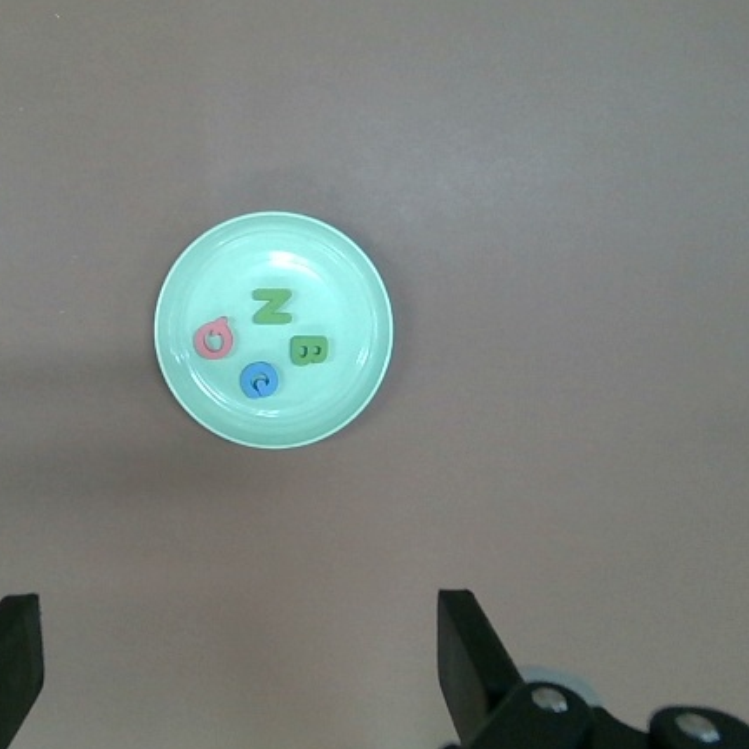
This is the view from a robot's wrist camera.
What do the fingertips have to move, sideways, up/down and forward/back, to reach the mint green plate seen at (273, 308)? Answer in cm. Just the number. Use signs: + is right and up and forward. [+0.6, +5.5, +42.2]
